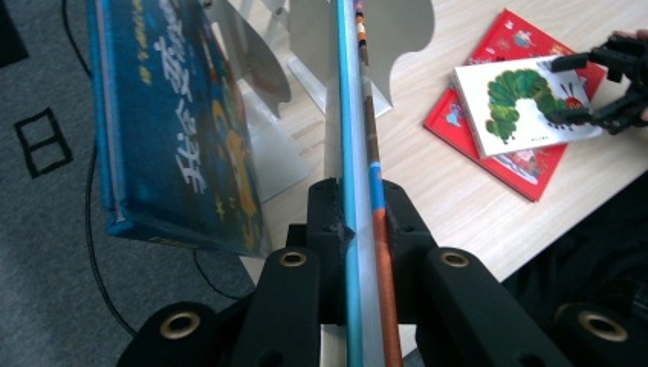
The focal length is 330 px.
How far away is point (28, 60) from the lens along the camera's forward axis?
1.112 meters

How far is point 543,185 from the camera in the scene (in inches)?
16.63

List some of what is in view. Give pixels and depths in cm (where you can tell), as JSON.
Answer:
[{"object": "monster book", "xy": [366, 153], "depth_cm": 9.1}, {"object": "clear rack", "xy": [306, 46]}]

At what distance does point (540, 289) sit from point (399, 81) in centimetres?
35.7

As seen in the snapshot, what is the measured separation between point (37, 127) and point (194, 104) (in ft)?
3.965

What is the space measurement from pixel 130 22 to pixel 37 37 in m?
1.427

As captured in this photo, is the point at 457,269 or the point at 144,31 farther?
the point at 144,31

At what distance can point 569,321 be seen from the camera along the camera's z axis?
5.6 centimetres

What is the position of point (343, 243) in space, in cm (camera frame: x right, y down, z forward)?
(0.5, 1.4, 7.8)

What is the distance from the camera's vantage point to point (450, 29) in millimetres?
492

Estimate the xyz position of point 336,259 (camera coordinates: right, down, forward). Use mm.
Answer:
(3, 18, 77)

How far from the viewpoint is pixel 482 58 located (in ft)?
1.538

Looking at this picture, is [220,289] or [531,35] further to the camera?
[220,289]

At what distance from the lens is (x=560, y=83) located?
1.489ft

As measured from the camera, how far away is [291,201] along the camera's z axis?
0.401 m

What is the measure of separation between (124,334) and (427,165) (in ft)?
3.125

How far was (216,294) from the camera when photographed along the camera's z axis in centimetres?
96.3
